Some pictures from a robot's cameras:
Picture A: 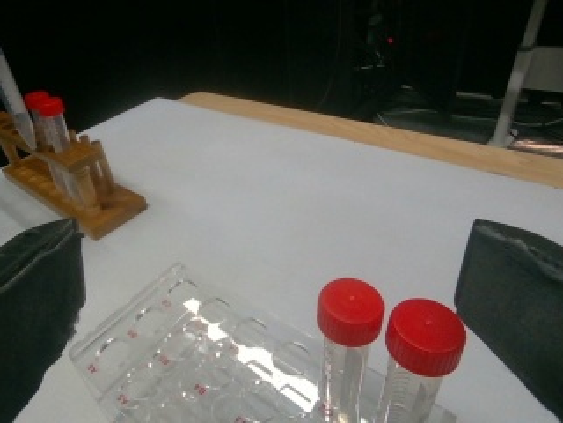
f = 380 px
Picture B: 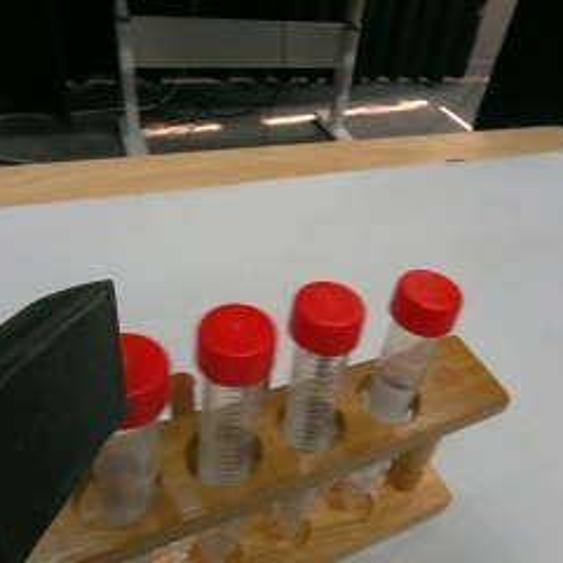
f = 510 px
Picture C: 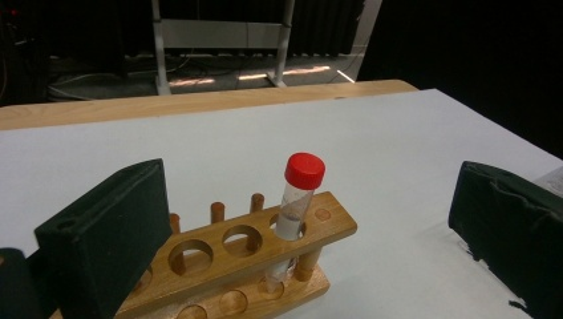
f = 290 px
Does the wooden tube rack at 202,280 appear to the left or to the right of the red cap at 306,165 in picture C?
left

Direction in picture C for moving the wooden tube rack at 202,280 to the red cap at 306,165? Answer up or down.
up

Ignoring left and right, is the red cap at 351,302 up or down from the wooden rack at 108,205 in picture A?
down

